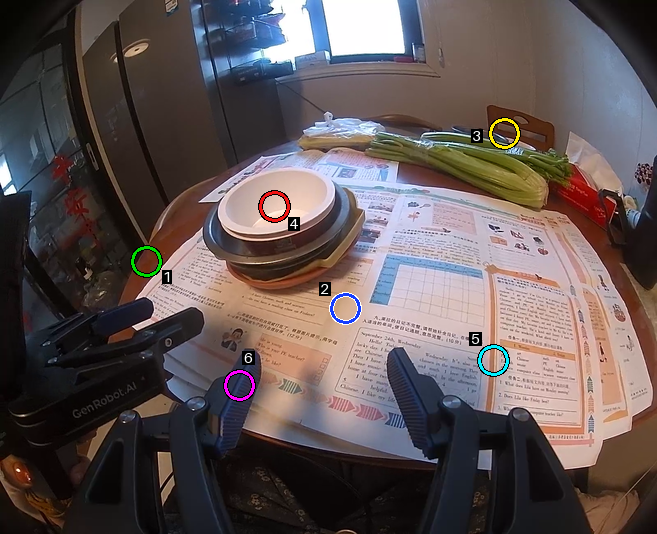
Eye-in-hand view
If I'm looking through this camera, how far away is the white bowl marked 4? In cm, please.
26.4 cm
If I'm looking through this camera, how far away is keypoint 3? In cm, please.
83.8 cm
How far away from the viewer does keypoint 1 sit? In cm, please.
33.6 cm
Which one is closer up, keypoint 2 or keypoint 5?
keypoint 5
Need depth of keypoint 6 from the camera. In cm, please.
8.7 cm
